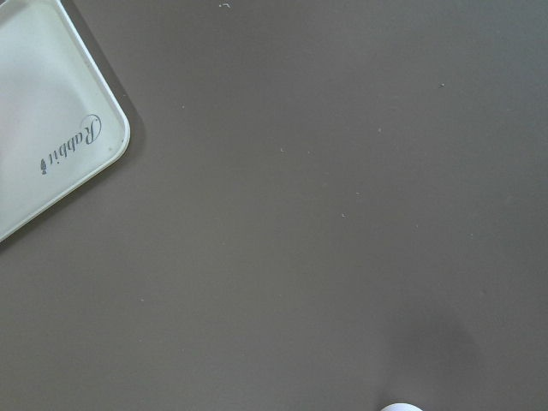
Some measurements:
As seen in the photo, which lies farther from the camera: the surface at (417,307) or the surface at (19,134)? The surface at (19,134).
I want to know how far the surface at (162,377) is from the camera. 408 mm.
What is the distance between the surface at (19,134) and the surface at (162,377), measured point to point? 304 mm.
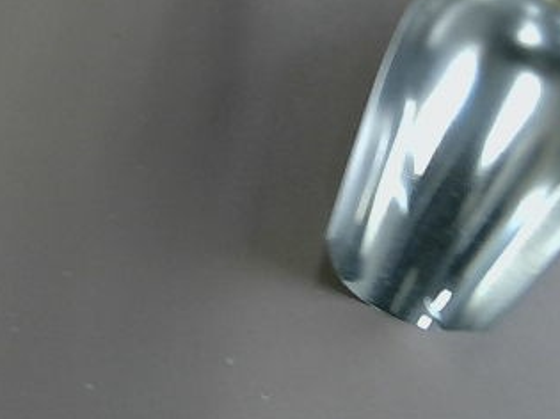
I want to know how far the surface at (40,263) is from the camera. 320 mm.
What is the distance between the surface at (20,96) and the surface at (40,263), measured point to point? 67 mm.
